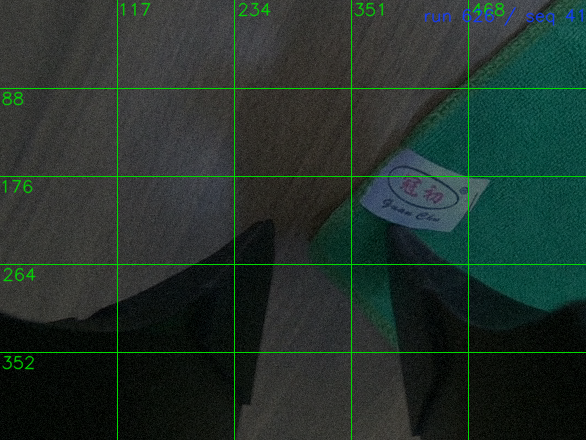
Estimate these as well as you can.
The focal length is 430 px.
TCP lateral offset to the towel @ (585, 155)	9 centimeters to the right.
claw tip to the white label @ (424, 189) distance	4 centimeters.
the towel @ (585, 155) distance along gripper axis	2 centimeters.
